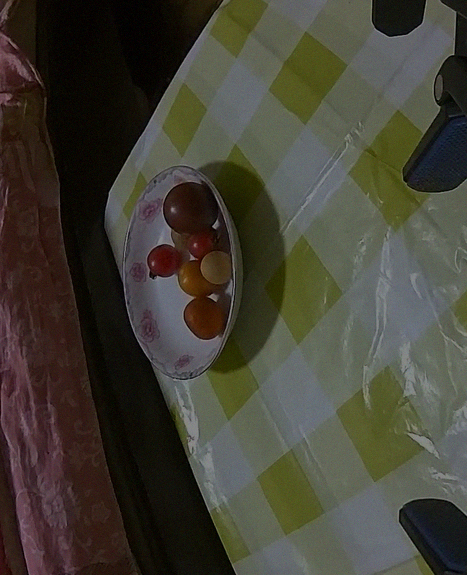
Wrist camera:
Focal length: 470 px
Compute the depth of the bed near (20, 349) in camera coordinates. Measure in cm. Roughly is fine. 45 centimeters.
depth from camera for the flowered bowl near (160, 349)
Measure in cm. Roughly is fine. 43 centimeters.
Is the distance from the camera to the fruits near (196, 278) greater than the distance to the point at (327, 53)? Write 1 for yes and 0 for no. 1
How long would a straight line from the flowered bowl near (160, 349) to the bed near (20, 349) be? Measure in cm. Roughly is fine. 15 centimeters.
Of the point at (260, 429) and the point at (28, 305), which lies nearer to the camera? The point at (260, 429).
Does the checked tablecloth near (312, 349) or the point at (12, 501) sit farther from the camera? The point at (12, 501).
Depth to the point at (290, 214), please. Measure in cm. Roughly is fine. 33 centimeters.
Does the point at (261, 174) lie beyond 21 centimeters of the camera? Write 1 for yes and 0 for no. 1
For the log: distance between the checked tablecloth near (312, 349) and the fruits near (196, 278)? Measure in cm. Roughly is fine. 11 centimeters.
